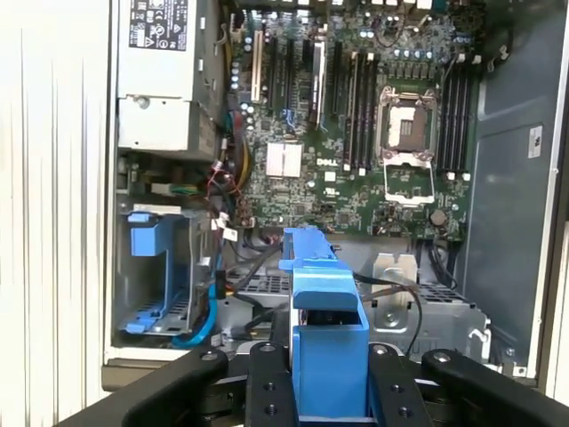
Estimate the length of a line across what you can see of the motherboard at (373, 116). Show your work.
Physical size ≈ 31.2 cm
Endpoints: (234, 108), (473, 122)
Size in the image = √((473 - 234)² + (122 - 108)²) = 239 px
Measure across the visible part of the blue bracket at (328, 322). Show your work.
Physical size ≈ 2.1 cm
Endpoints: (293, 326), (366, 318)
Size in the image = √((366 - 293)² + (326 - 318)²) = 73 px
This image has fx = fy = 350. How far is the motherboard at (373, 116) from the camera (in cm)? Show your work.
Depth = focal length × physical size / size in the image = 350 × 31.2 / 239 = 45.7 cm
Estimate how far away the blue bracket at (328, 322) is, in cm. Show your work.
Depth = focal length × physical size / size in the image = 350 × 2.1 / 73 = 10.1 cm
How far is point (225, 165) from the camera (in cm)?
45.0
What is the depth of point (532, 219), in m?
0.336
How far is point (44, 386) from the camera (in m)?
0.495
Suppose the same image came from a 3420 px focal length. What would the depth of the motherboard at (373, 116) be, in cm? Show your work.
Depth = focal length × physical size / size in the image = 3420 × 31.2 / 239 = 446.5 cm
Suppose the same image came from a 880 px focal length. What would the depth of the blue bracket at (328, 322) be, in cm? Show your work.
Depth = focal length × physical size / size in the image = 880 × 2.1 / 73 = 25.3 cm
